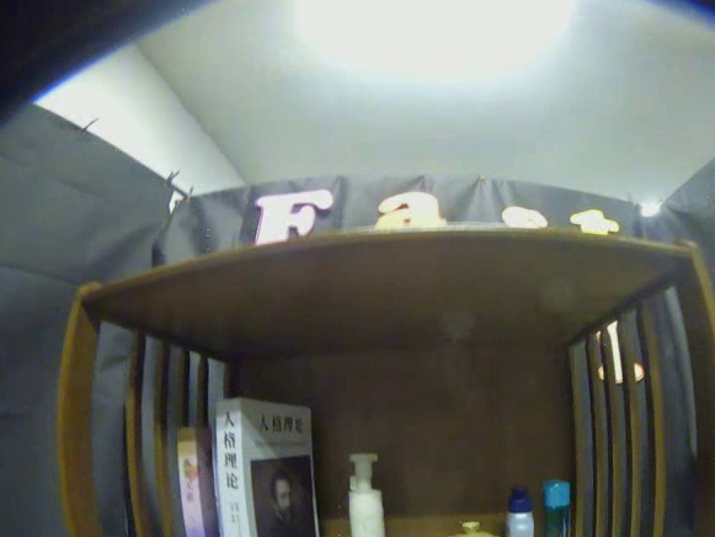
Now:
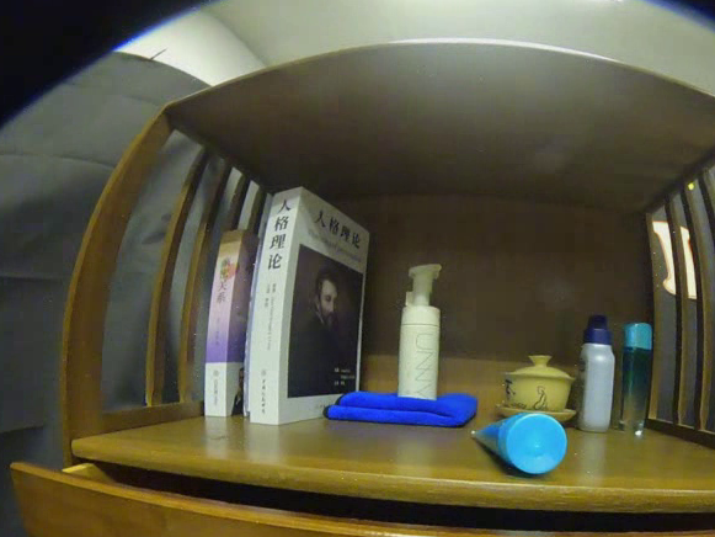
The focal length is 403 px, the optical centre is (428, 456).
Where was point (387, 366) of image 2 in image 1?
[342, 529]
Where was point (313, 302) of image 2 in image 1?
[271, 504]
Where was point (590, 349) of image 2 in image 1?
[512, 519]
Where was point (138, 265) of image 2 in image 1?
[98, 397]
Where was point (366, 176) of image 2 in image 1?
[298, 344]
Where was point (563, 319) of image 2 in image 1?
[492, 468]
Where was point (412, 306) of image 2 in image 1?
[357, 491]
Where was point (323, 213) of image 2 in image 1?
[264, 416]
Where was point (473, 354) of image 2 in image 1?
[416, 513]
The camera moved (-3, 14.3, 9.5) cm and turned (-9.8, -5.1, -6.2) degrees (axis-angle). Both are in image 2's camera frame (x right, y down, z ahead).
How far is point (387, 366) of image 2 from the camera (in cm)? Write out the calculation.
Same point in image 1: (342, 529)
Lens distortion: too large to triangulate
Estimated depth: about 52.8 cm
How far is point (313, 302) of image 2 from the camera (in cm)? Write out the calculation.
Same point in image 1: (271, 504)
Lens distortion: too large to triangulate
Estimated depth: about 36.0 cm
